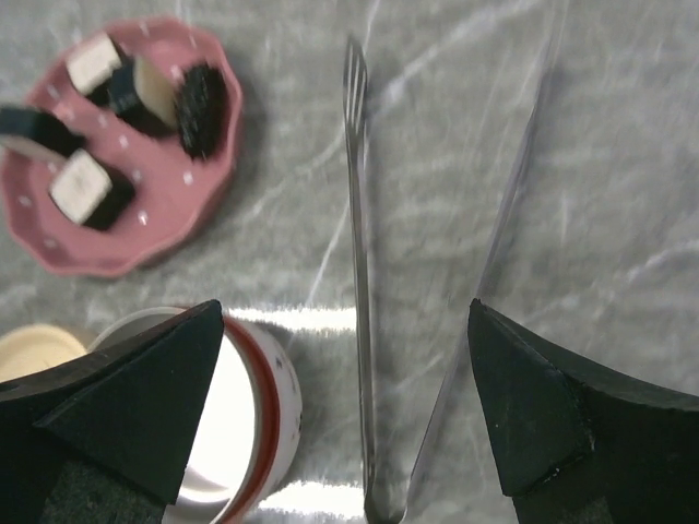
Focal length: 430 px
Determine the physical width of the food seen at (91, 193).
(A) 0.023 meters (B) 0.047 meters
(B) 0.047 meters
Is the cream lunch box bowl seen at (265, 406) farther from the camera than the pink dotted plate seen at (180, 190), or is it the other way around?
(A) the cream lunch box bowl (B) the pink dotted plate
(B) the pink dotted plate
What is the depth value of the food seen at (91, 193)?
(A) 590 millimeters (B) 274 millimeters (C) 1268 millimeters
(B) 274 millimeters
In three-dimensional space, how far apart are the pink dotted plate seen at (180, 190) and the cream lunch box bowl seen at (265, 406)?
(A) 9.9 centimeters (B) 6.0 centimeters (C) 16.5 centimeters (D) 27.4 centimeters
(C) 16.5 centimeters
